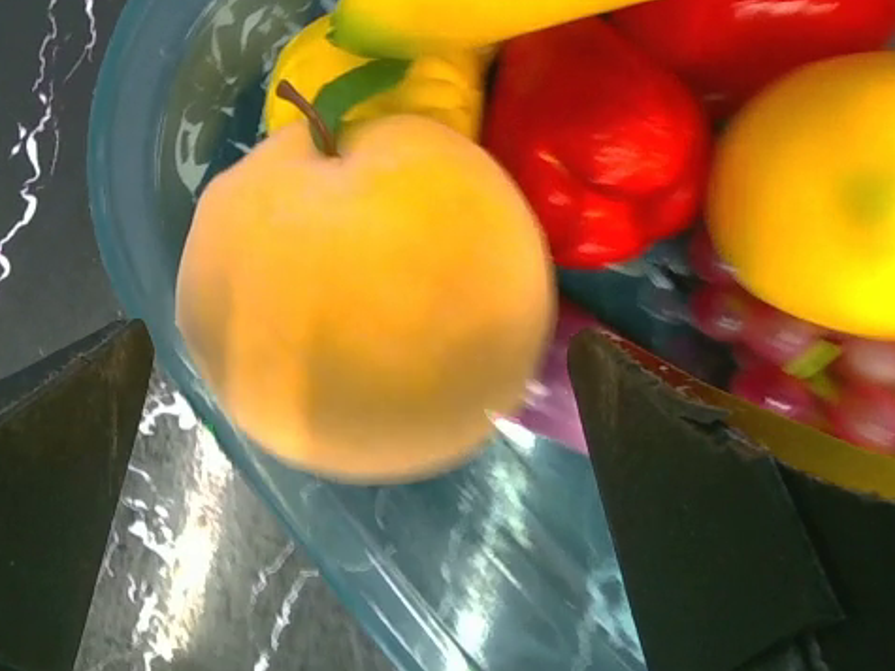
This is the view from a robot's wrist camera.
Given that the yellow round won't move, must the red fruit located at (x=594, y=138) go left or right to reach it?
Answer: right
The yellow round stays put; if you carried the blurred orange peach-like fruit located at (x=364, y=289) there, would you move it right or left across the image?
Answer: right
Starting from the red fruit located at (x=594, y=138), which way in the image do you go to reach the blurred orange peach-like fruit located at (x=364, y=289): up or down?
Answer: down
